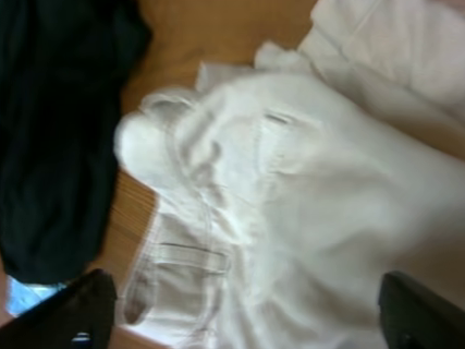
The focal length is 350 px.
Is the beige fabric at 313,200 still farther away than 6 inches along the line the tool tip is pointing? No
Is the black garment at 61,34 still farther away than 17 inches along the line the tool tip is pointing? No
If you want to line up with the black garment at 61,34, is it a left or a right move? left
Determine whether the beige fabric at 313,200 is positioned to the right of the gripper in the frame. Yes
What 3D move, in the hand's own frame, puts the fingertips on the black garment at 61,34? Left: 7.1 inches, up: 1.6 inches, forward: 11.3 inches
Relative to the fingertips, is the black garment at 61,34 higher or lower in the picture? Higher
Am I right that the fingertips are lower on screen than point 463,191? Yes
